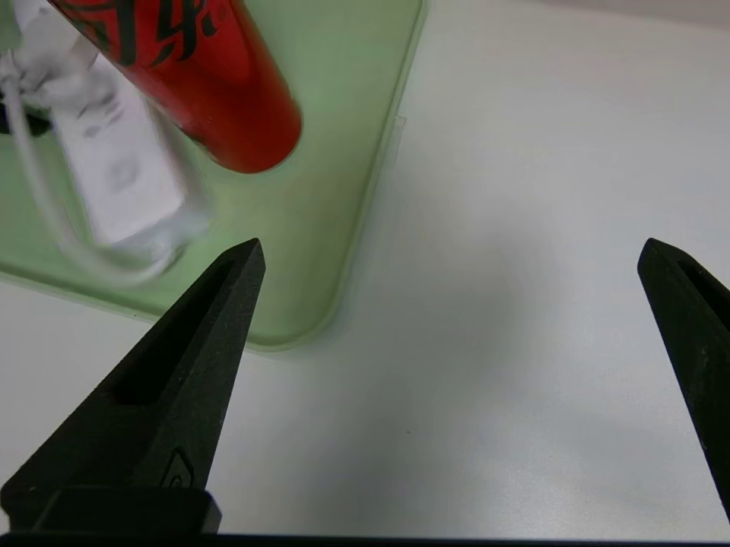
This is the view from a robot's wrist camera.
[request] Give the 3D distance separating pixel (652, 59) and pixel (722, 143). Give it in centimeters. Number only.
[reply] 5.8
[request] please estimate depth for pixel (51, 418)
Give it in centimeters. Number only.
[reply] 26.6
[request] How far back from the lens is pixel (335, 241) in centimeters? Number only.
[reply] 25.7
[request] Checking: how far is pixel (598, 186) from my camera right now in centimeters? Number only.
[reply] 24.1
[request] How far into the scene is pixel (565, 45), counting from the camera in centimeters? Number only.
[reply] 26.0
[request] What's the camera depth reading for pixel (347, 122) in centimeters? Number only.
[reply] 27.1
